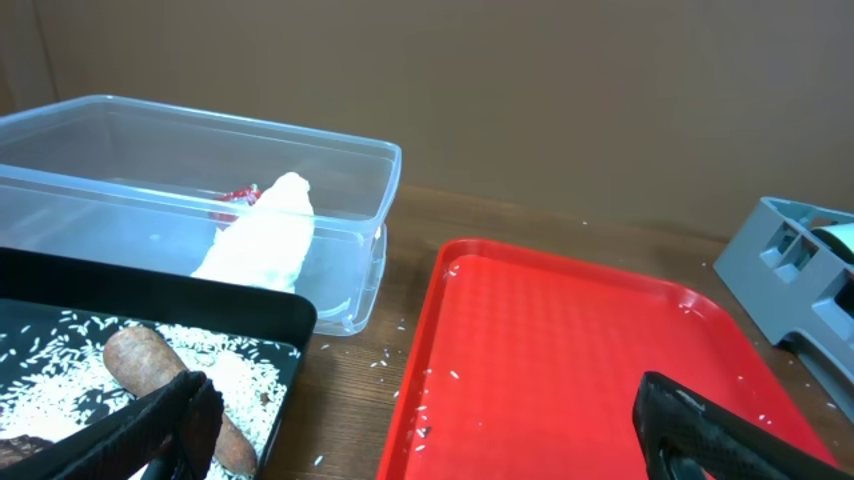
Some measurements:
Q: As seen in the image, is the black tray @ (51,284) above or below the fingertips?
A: Above.
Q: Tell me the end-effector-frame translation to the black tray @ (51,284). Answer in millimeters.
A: left: 272, down: 92, forward: 193
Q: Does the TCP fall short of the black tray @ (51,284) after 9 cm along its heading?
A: Yes.
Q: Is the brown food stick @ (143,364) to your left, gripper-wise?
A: Yes.
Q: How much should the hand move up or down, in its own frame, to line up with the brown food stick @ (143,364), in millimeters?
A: down: 104
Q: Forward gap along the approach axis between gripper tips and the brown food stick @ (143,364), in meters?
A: 0.124
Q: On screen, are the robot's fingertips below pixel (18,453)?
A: No.
